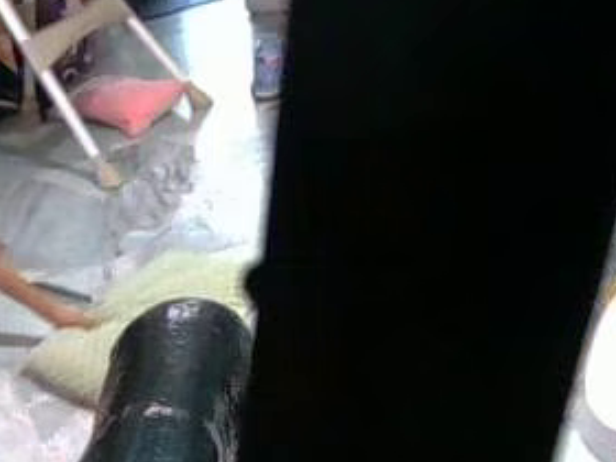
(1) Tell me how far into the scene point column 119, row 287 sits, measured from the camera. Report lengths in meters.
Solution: about 1.584 meters
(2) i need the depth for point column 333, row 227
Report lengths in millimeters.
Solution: about 54 millimeters
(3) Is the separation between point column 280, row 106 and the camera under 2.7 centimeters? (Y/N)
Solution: N
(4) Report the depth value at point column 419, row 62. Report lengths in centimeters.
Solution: about 5.3 centimeters
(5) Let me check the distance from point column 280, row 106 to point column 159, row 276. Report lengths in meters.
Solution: about 1.563 meters
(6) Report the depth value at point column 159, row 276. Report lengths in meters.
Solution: about 1.593 meters
